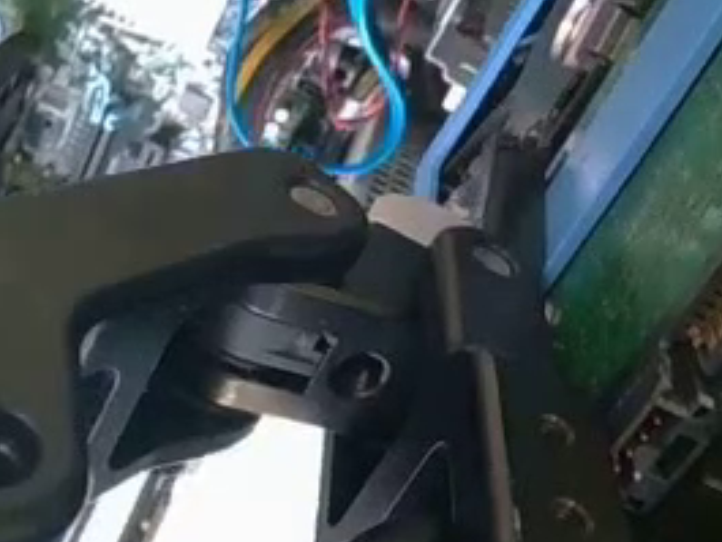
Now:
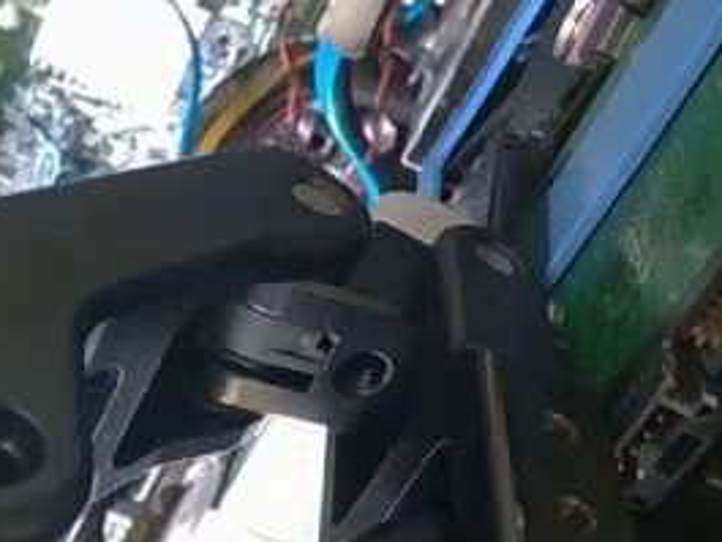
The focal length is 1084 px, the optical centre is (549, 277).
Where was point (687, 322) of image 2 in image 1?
moved
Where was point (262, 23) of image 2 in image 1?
out of view
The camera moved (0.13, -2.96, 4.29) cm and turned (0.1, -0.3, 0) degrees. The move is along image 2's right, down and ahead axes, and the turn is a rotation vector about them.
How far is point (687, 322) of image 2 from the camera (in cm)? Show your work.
In image 1: it moved, so can't triangulate
Depth ≈ 10.8 cm
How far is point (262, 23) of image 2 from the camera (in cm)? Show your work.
In image 1: out of view, so can't triangulate
Depth ≈ 34.9 cm
